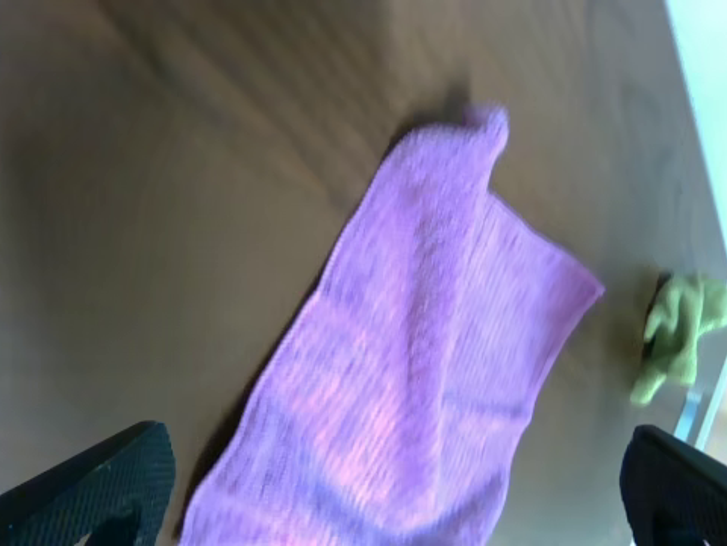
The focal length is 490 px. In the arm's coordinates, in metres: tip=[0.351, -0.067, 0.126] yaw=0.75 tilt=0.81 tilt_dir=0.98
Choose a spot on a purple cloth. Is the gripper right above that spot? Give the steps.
Purple cloth: pixel (364, 461)
Where the gripper would land: (132, 287)
Gap right in the image ≈ 0.112 m
Gap up in the image ≈ -0.134 m
Image right, in the arm's axes = (cos(yaw), sin(yaw)) = (cos(0.75), sin(0.75)) = (0.732, 0.682)
Image up, in the arm's axes = (-sin(yaw), cos(yaw)) = (-0.682, 0.732)
Move = gap right × image right + gap up × image up = 0.112 × (0.732, 0.682) + (-0.134) × (-0.682, 0.732) = (0.173, -0.022) m
Target = tip + move = (0.351, -0.067) + (0.173, -0.022) = (0.524, -0.089) m
Distance to move = √(0.173² + (-0.022)²) = 0.174 m
Lined up (within 0.02 m)? 0.174 ≥ 0.02, so no
